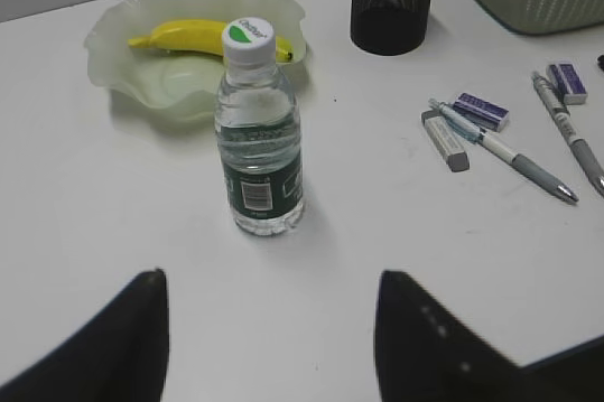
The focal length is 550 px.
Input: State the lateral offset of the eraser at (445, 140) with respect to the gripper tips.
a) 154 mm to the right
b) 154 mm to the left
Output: a
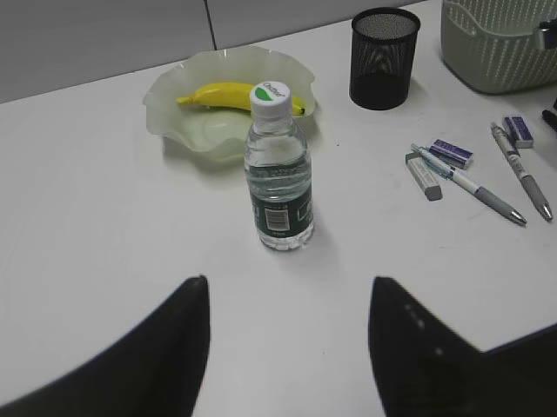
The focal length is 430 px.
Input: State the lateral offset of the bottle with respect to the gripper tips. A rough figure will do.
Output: 6 mm to the left.
